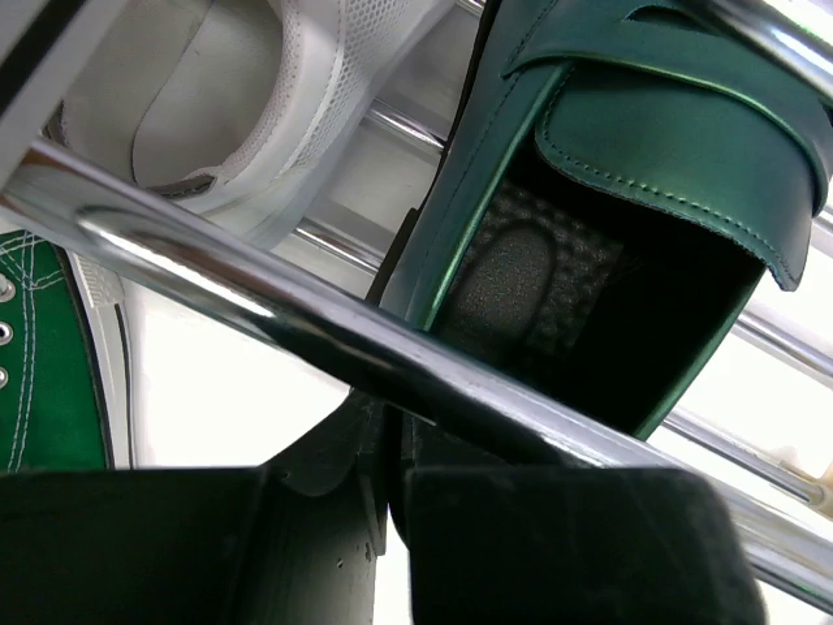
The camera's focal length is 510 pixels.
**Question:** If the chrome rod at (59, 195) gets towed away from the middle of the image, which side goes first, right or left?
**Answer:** left

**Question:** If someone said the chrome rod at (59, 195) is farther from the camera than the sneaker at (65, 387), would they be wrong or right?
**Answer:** wrong

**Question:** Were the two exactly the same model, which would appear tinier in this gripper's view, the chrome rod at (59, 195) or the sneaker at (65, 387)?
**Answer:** the sneaker

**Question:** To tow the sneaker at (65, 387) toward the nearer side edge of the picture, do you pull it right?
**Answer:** no

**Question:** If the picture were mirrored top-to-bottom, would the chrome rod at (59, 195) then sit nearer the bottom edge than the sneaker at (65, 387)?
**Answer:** yes

